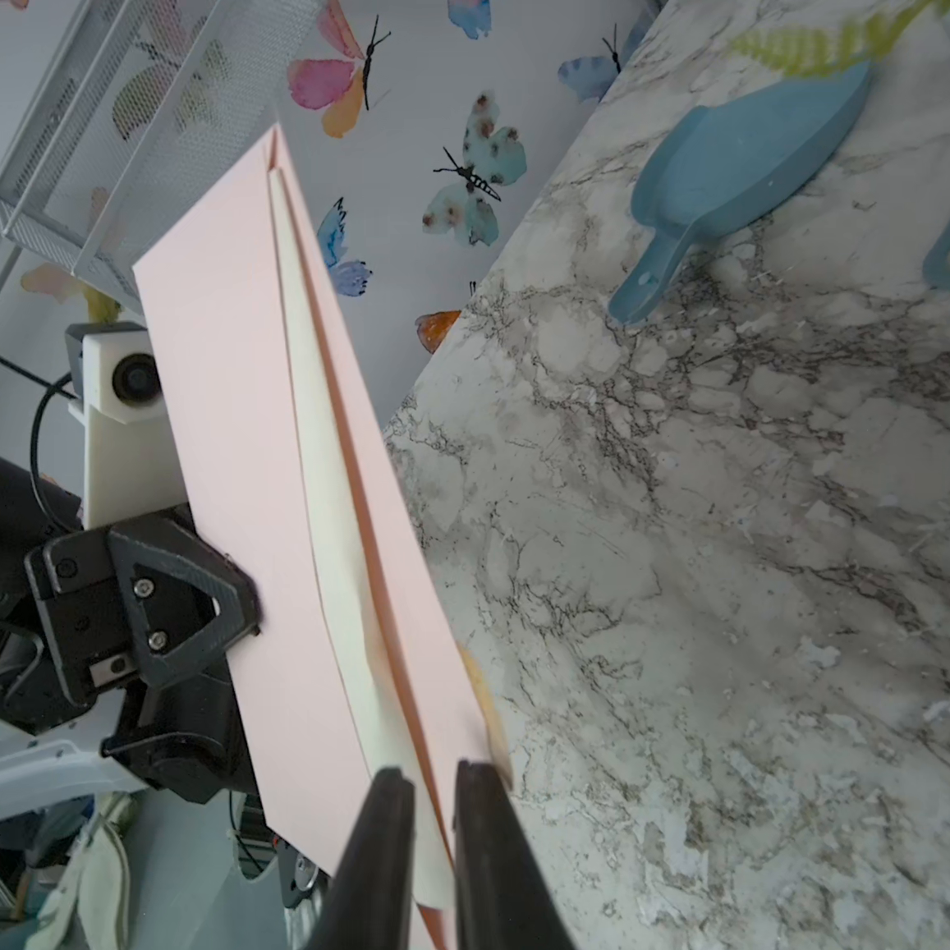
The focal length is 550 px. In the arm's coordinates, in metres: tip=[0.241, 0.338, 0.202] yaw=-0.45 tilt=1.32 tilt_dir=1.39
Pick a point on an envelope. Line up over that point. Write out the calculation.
Envelope: at (282, 497)
Going straight down, the gripper lands at: (825, 925)
Offset right in the image ≈ -0.028 m
Offset up in the image ≈ 0.067 m
Image right, in the arm's axes = (cos(yaw), sin(yaw)) = (cos(-0.45), sin(-0.45)) = (0.900, -0.435)
Image up, in the arm's axes = (-sin(yaw), cos(yaw)) = (0.435, 0.900)
Move = offset right * image right + offset up * image up = -0.028 * (0.900, -0.435) + 0.067 * (0.435, 0.900) = (0.004, 0.072) m
Target = tip + move = (0.241, 0.338) + (0.004, 0.072) = (0.245, 0.410) m
Distance to move = sqrt(0.004^2 + 0.072^2) = 0.072 m
Lined up already (within 0.02 m)? 0.072 >= 0.02, so no
